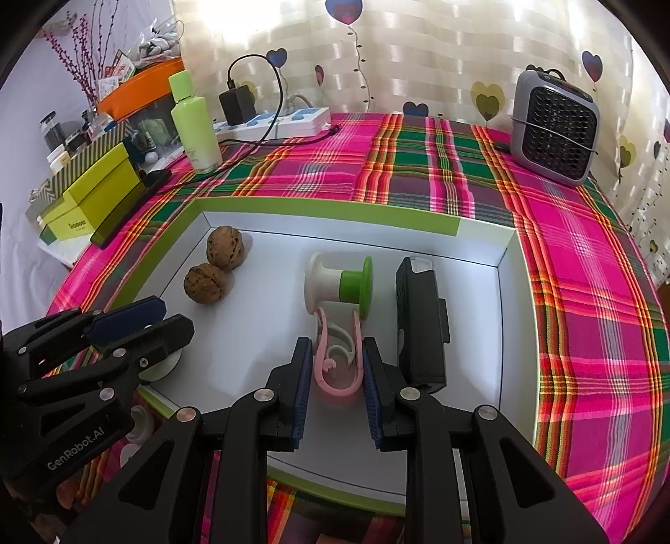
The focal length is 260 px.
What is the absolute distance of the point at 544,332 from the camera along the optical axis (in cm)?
11.5

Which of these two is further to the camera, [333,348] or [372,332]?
[372,332]

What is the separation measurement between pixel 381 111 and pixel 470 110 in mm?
165

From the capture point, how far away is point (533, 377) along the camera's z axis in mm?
75

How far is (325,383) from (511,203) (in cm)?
22.1

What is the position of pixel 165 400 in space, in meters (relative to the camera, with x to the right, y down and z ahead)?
(-0.099, 0.070, 0.116)

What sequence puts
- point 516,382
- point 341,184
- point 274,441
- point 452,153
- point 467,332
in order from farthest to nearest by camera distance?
point 452,153
point 341,184
point 467,332
point 516,382
point 274,441

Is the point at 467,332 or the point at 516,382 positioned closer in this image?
the point at 516,382

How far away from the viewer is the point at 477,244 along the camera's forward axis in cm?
13.8

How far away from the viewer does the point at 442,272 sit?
0.150 m

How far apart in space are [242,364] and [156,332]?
0.051 metres

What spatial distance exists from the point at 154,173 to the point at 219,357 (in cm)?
35.9

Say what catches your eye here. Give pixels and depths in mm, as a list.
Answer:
- white-and-green spool [339,286]: 124 mm

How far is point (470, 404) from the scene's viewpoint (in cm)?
10.2

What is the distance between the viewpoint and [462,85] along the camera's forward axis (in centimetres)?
30.6

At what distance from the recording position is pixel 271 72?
385 millimetres

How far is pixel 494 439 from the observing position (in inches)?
2.02

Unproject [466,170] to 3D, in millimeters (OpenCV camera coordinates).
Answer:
(139, -115, 226)
